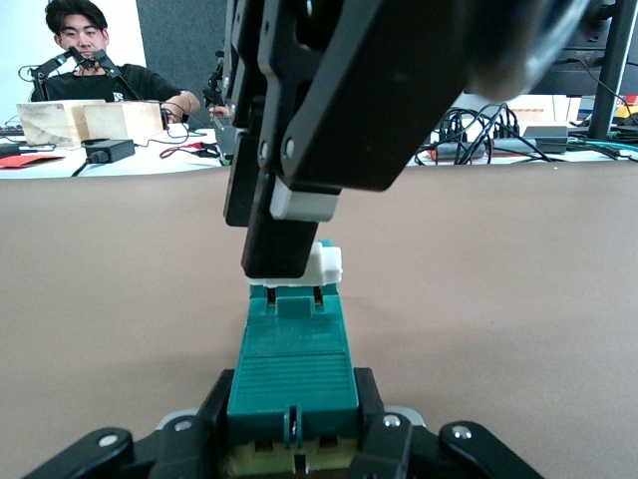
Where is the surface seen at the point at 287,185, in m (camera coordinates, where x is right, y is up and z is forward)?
(-0.010, 0.017, 0.114)

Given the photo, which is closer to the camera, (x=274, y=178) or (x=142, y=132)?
(x=274, y=178)

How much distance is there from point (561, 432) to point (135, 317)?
21.4cm

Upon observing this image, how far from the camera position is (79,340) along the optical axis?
201 millimetres

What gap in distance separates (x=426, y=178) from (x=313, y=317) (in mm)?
412

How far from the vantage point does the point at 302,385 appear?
0.13 meters

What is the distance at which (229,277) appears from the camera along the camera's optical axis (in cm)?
26.5

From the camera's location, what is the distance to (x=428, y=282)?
255 millimetres

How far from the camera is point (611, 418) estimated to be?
0.492ft

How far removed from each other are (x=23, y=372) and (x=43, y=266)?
0.13 m

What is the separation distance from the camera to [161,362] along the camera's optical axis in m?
0.18

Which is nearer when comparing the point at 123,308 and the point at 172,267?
the point at 123,308

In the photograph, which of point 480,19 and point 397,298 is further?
point 397,298

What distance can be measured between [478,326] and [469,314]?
0.038 feet

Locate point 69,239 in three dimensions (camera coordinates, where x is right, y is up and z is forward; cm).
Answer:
(-22.4, 0.4, 33.9)

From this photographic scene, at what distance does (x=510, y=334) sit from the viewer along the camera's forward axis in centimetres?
20.1

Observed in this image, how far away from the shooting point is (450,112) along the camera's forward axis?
710mm

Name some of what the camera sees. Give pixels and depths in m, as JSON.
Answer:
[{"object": "load switch", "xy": [293, 359], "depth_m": 0.139}]
